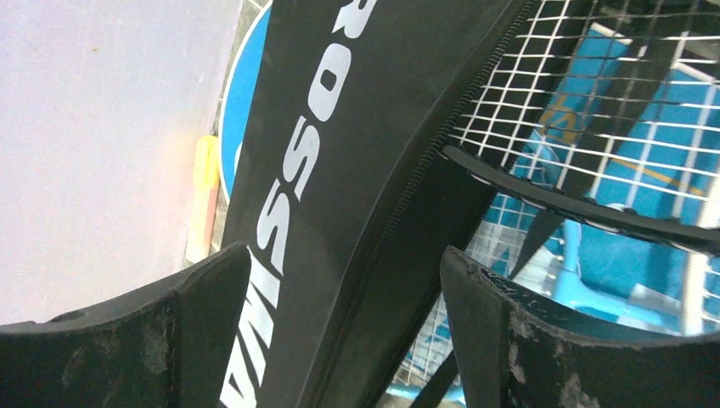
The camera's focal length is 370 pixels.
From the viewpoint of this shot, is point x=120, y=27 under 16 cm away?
No

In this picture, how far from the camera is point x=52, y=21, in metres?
0.230 m

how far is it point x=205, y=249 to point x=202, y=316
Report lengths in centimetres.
25.9 cm

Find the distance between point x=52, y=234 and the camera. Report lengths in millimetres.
274 mm

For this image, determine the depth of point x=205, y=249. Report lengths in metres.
0.342 m

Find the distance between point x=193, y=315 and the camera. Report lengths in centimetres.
9.7 cm

